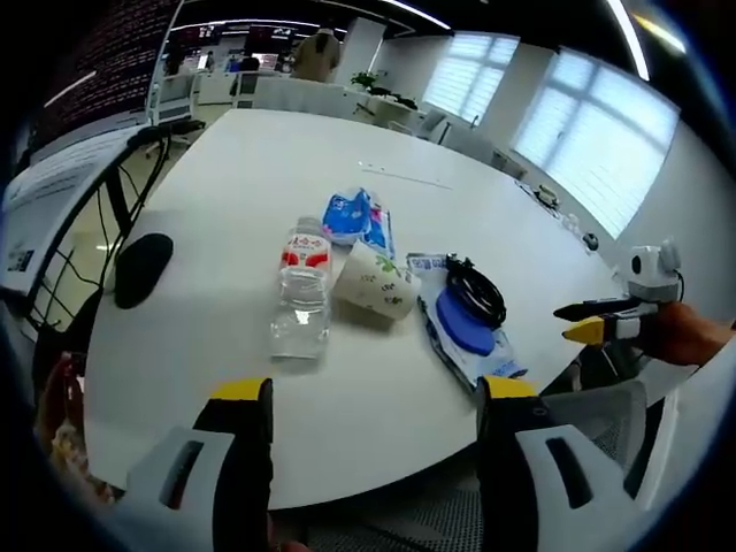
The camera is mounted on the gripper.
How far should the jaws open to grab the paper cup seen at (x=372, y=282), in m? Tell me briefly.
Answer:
Width-wise, the paper cup seen at (x=372, y=282) comes in at 0.052 meters.
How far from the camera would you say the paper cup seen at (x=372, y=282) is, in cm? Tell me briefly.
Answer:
From the viewpoint of this photo, the paper cup seen at (x=372, y=282) is 22.6 centimeters away.
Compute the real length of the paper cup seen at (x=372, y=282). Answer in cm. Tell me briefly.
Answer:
The span of the paper cup seen at (x=372, y=282) along its longest direction is 7.8 centimeters.
